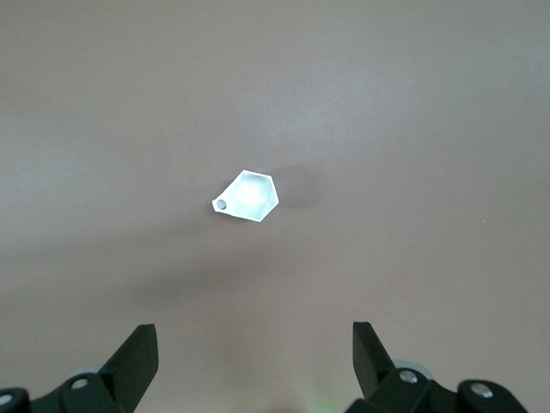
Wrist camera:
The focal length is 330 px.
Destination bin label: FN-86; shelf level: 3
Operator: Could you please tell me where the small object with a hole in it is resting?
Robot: It is lying on a plain, smooth surface, beyond the gripper's fingers.
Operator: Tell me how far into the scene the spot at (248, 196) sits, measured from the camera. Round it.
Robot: Approximately 25 in.
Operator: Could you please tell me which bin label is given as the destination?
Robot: FN-86
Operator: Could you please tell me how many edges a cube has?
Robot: 12 edges
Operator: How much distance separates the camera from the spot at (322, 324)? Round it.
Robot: Approximately 26 in.
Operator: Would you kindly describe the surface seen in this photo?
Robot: A plain, smooth greyish surface
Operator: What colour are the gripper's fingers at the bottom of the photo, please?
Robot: Black
